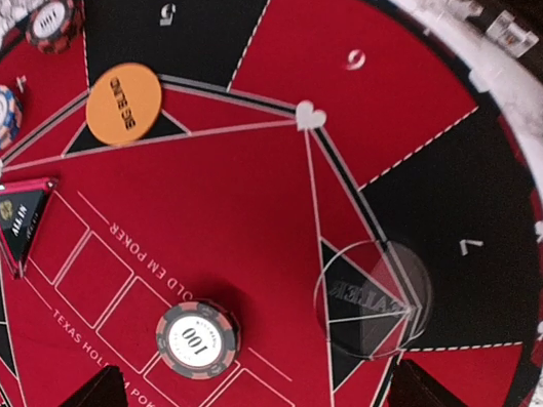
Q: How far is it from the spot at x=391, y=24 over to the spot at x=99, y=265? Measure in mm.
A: They're about 218 millimeters apart.
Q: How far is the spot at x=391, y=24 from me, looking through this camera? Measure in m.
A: Close to 0.183 meters.
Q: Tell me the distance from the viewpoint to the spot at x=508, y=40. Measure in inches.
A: It's 6.5 inches away.
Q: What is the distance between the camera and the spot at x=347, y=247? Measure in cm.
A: Its depth is about 17.2 centimeters.
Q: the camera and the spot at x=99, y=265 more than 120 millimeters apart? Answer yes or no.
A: Yes
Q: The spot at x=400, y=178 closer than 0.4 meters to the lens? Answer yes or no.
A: Yes
